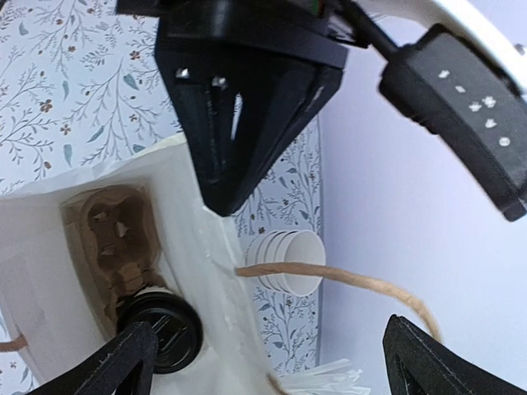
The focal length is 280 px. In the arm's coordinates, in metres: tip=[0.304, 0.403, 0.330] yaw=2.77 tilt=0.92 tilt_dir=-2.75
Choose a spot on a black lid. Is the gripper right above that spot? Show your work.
Black lid: pixel (174, 321)
Spot straight below the gripper: (108, 266)
Gap right in the picture ~ 0.048 m
Gap up in the picture ~ -0.049 m
Picture right, in the arm's axes = (cos(yaw), sin(yaw)) = (cos(2.77), sin(2.77)) = (-0.932, 0.363)
Picture up, in the arm's axes = (-sin(yaw), cos(yaw)) = (-0.363, -0.932)
Move = gap right * picture right + gap up * picture up = 0.048 * (-0.932, 0.363) + (-0.049) * (-0.363, -0.932) = (-0.027, 0.063) m
Goal = tip + move = (0.304, 0.403) + (-0.027, 0.063) = (0.277, 0.466) m
Distance to move = sqrt((-0.027)**2 + 0.063**2) = 0.069 m
Lined up (within 0.02 m)? 0.069 >= 0.02, so no
